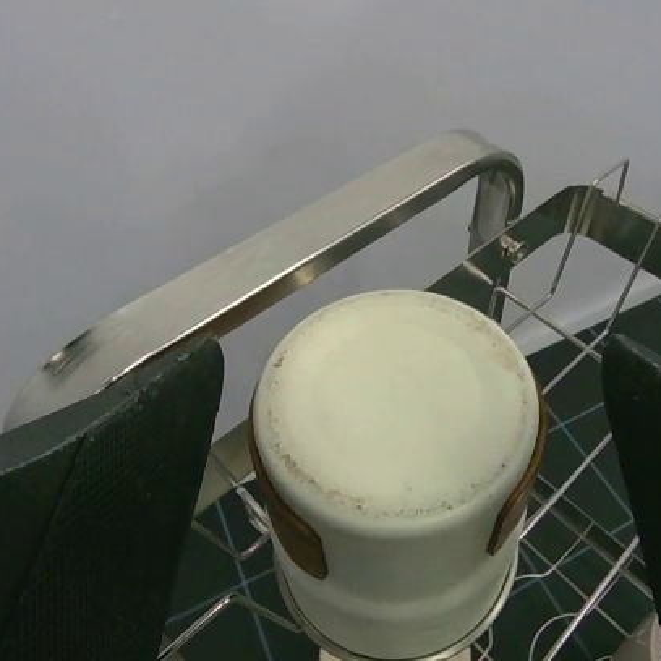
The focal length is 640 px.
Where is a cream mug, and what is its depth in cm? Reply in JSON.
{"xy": [397, 433], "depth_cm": 13.2}
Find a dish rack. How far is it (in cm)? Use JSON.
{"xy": [224, 292], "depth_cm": 17.2}
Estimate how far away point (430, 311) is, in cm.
15.5
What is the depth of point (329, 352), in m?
0.15
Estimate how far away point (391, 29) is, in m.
0.37
